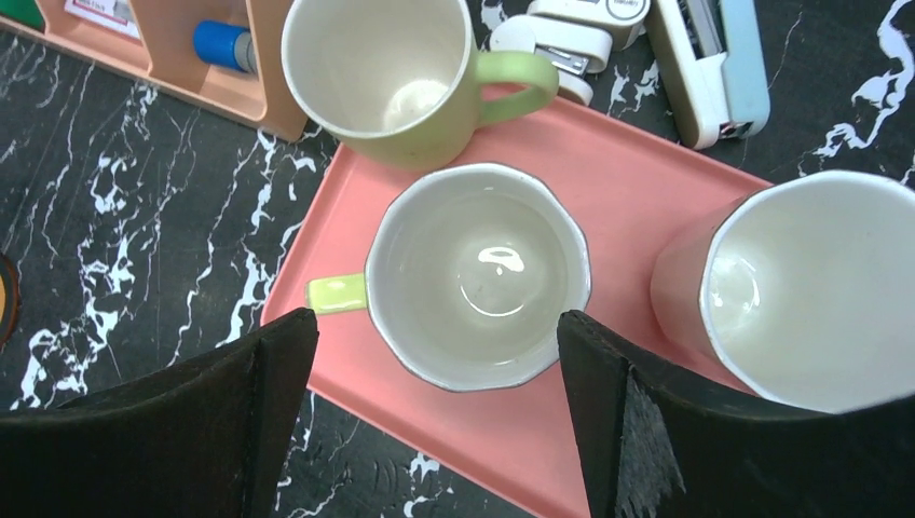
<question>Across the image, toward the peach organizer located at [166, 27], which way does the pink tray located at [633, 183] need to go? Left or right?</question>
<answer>left</answer>
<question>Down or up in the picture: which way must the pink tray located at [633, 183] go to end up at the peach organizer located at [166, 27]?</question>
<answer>up</answer>
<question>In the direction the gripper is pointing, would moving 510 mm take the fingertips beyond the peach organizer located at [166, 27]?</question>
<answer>yep</answer>
